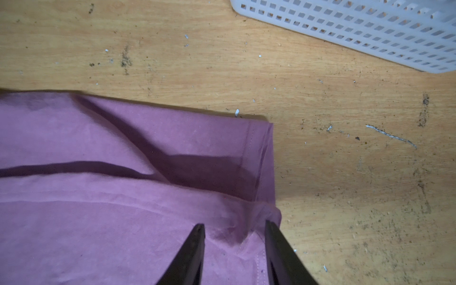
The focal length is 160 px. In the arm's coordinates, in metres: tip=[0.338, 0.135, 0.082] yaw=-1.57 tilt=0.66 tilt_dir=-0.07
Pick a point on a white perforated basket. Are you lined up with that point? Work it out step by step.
White perforated basket: at (370, 32)
Spot straight below the gripper: (227, 214)
Error right in the image: about 0.144 m
Error up in the image: about 0.168 m
Image right, in the arm's axes = (cos(yaw), sin(yaw)) = (cos(-1.57), sin(-1.57)) = (0.001, -1.000)
Image up, in the arm's axes = (-sin(yaw), cos(yaw)) = (1.000, 0.001)
Move = error right * image right + error up * image up = 0.144 * (0.001, -1.000) + 0.168 * (1.000, 0.001) = (0.168, -0.144) m
Goal = tip + move = (0.338, 0.135) + (0.168, -0.144) = (0.506, -0.009) m
Length of the move = sqrt(0.168^2 + (-0.144)^2) = 0.221 m
Lined up (within 0.02 m)? 0.221 >= 0.02, so no
